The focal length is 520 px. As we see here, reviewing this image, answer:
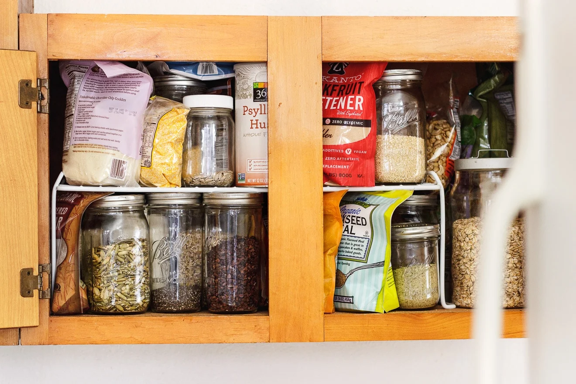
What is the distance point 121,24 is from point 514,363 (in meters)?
1.24

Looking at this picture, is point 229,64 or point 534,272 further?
point 229,64

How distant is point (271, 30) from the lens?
96cm

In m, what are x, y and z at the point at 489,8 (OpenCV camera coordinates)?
(0.53, -0.48, 1.38)

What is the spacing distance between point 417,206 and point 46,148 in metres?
0.74

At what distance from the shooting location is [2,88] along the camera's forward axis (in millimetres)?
901

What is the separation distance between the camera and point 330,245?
3.41ft

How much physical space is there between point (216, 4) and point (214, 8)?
0.01 meters

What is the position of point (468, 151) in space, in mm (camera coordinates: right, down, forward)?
(395, -89, 1148)

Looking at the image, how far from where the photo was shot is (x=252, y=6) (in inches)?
52.7

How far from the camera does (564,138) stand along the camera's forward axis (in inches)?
9.7

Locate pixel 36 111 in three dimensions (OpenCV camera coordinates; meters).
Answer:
(-0.45, -0.14, 0.93)

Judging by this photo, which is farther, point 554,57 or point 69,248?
point 69,248

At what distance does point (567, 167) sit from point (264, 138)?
795 millimetres

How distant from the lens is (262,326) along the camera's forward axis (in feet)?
3.17

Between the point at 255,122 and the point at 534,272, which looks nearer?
the point at 534,272

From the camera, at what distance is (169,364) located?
1318 mm

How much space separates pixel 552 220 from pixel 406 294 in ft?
2.71

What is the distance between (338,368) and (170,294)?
0.54 metres

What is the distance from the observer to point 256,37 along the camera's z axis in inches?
37.8

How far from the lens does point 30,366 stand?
1.29 metres
